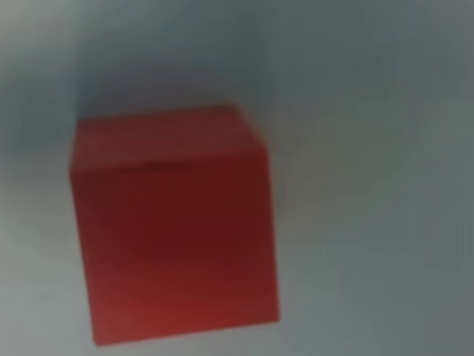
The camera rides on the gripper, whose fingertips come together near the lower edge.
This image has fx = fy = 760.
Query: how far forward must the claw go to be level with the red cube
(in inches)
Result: 1.5
